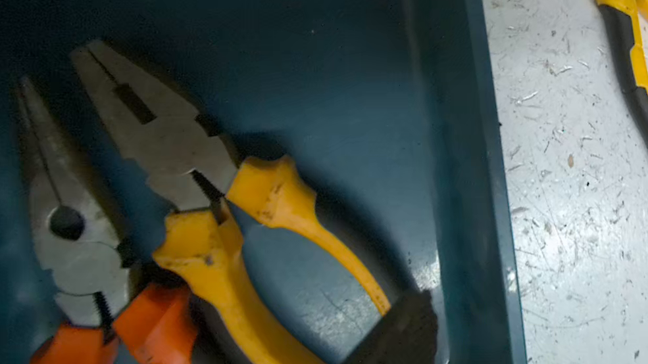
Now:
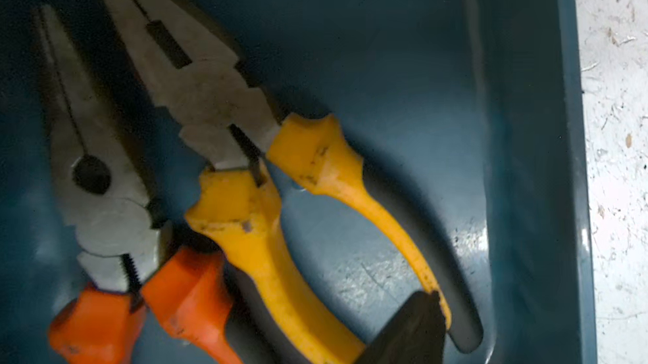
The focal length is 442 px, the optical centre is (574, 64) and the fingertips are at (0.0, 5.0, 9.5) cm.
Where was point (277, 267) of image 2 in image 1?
[239, 296]
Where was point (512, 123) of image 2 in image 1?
[455, 153]
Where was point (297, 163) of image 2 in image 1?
[254, 201]
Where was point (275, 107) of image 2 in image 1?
[233, 152]
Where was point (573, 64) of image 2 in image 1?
[490, 102]
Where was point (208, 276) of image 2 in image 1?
[175, 307]
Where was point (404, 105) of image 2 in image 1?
[355, 143]
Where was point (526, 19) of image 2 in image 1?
[455, 63]
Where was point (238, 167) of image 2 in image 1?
[200, 207]
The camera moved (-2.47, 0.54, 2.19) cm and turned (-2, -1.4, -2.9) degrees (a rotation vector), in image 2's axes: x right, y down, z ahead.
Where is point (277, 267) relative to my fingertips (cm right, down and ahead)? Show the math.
In image 1: (239, 296)
Lens distortion: small
With the camera's turn undone = (239, 296) rotated by (2, 1.4, 2.9) degrees = (251, 256)
Disparity in x = 251 − 277 = -26 px
Pixels from centre = 251 − 574 = -323 px
Depth = (focal length × move right − pixels from centre × move ahead) ÷ disparity = (442 × (-2.47) − (-323) × 2.19) ÷ (-26) = (-1091.74 − (-707.37)) ÷ (-26) = -384.37 ÷ (-26) = 14.8 cm
Right of the camera ≈ -10.0 cm
Down from the camera ≈ 6.4 cm
Offset = (right, down, depth) − fingertips = (-10.0, 6.4, 14.8) − (0.0, 5.0, 9.5) = (-10.0, 1.4, 5.3) cm
Between the fingers? no
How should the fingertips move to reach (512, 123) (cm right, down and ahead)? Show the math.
In image 1: (455, 153)
Lens distortion: small
With the camera's turn undone = (455, 153) rotated by (2, 1.4, 2.9) degrees = (463, 131)
Disparity in x = 463 − 512 = -49 px
Pixels from centre = 463 − 574 = -111 px
Depth = (focal length × move right − pixels from centre × move ahead) ÷ disparity = (442 × (-2.47) − (-111) × 2.19) ÷ (-49) = (-1091.74 − (-243.09)) ÷ (-49) = -848.65 ÷ (-49) = 17.3 cm
Right of the camera = (x − centre x) × depth ÷ focal length = (512 − 574) × 17.3 ÷ 442 = -2.4 cm
Down from the camera = (y − centre y) × depth ÷ focal length = (123 − 64) × 17.3 ÷ 442 = 2.3 cm
Offset = (right, down, depth) − fingertips = (-2.4, 2.3, 17.3) − (0.0, 5.0, 9.5) = (-2.4, -2.7, 7.8) cm
Between the fingers? no
